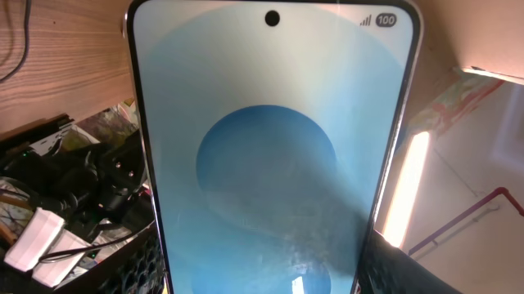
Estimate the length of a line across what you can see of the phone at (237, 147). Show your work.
Actual size ≈ 7.0 cm
Edge pixels: (144, 147), (392, 147)
Size in the image = 392 - 144 = 248 px
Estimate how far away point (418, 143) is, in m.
2.135
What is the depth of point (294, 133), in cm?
7.4
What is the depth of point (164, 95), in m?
0.070
